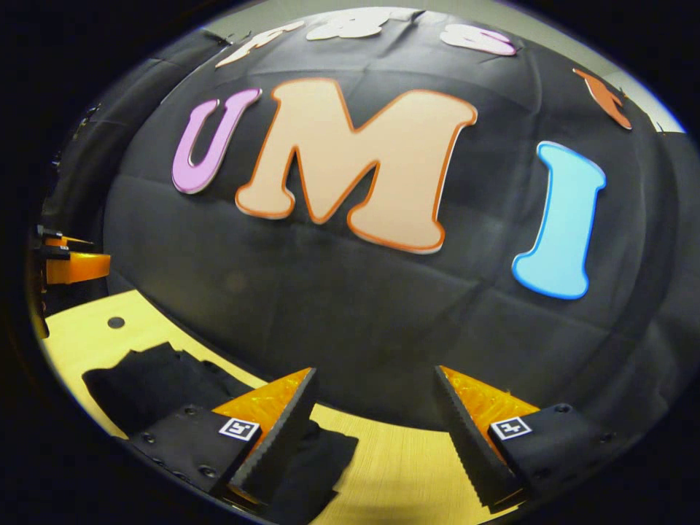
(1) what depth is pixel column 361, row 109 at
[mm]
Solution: 341 mm
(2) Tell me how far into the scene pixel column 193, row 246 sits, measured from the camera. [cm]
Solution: 45.2 cm
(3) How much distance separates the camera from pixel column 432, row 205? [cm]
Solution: 33.5 cm
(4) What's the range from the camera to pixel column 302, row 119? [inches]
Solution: 14.3 in
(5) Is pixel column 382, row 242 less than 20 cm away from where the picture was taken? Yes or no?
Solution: no
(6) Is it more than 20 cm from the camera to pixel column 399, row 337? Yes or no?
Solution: yes
